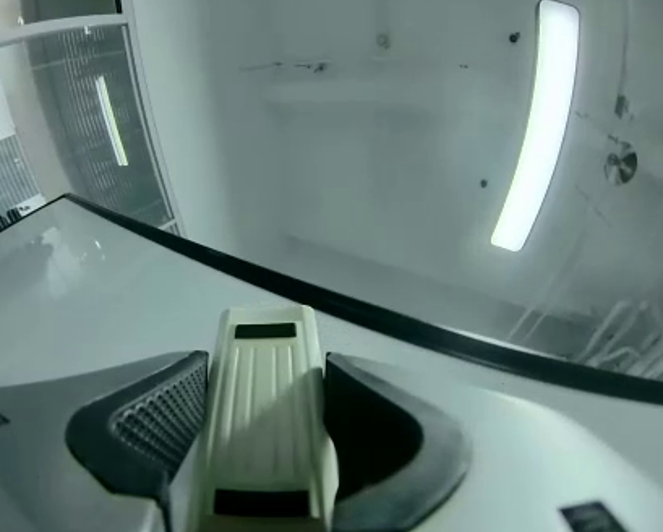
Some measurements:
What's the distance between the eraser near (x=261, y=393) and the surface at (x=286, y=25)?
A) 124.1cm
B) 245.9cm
B)
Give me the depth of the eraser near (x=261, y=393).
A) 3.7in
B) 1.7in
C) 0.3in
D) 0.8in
A)
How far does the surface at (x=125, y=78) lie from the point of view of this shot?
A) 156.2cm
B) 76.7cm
B)
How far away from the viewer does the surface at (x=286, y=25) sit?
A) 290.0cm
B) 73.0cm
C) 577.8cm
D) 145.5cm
D)
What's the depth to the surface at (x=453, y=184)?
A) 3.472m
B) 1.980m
B)
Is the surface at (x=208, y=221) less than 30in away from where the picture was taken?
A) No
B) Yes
A)
